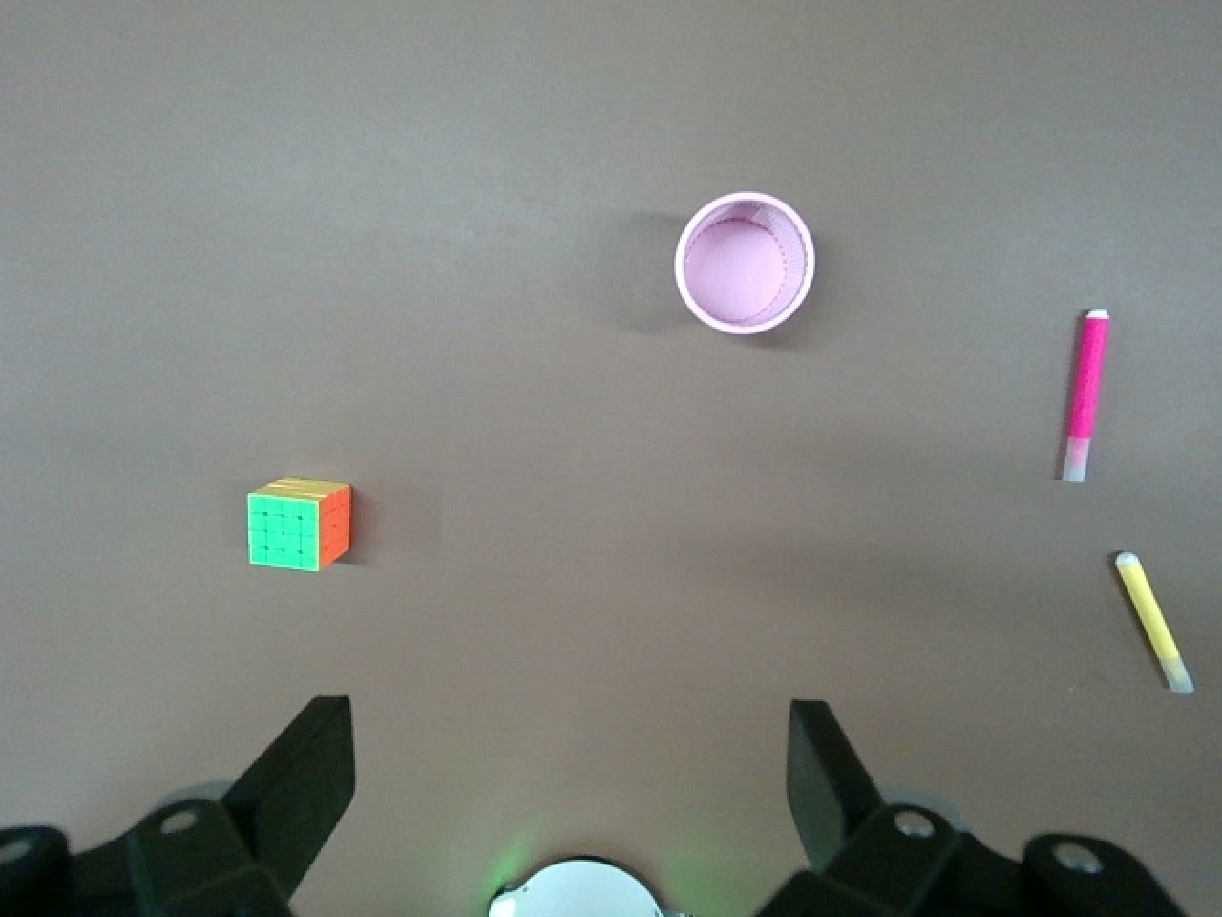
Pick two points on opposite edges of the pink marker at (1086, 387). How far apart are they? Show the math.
Physical span ≈ 13.3 cm
Opposite edges: (1073, 482), (1098, 310)
Span in the image = √((1098 − 1073)² + (482 − 310)²) = 174 px
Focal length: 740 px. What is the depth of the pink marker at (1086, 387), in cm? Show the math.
Depth = focal length × physical span ÷ span in the image = 740 × 13.3 ÷ 174 = 56.6 cm
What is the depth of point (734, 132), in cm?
55.4
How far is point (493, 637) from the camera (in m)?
0.66
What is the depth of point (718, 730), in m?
0.66
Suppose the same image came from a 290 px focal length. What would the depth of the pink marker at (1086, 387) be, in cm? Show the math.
Depth = focal length × physical span ÷ span in the image = 290 × 13.3 ÷ 174 = 22.2 cm
